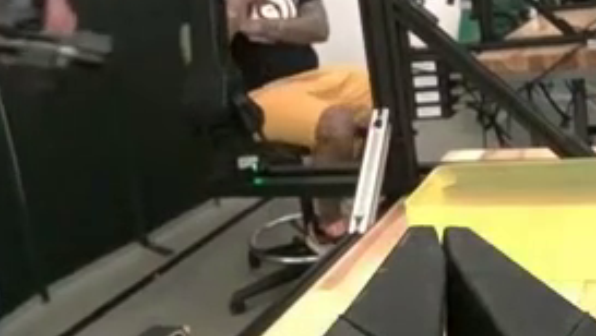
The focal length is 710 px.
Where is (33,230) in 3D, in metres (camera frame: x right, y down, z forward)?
(-1.129, 0.267, 3.238)

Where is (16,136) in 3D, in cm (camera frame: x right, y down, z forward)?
(-117.3, -13.6, 315.2)

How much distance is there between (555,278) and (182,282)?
8.955 feet

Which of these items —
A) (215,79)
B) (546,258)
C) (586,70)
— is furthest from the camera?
(586,70)

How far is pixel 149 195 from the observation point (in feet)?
11.919

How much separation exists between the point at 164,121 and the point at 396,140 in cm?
292.6

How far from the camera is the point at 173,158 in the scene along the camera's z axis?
3.703 meters

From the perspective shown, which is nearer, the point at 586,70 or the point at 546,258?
the point at 546,258

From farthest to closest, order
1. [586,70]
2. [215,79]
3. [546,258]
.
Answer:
1. [586,70]
2. [215,79]
3. [546,258]

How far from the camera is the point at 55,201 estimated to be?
10.826 ft

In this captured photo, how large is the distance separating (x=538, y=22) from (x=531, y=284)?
214.8 cm

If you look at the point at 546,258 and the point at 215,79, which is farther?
the point at 215,79

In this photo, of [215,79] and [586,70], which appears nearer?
[215,79]

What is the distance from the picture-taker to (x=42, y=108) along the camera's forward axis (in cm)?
322.4

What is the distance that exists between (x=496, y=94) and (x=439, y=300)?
73.1cm

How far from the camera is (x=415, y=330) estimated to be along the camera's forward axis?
0.072 m

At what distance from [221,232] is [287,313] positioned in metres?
3.148

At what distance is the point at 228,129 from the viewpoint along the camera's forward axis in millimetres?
968

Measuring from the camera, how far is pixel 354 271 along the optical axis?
2.170 feet

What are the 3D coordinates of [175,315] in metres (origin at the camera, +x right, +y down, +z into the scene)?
(-0.466, 0.575, 2.872)

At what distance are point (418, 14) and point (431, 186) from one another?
23.0 cm

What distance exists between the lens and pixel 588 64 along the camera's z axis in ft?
5.557

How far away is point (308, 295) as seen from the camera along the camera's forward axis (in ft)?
2.075
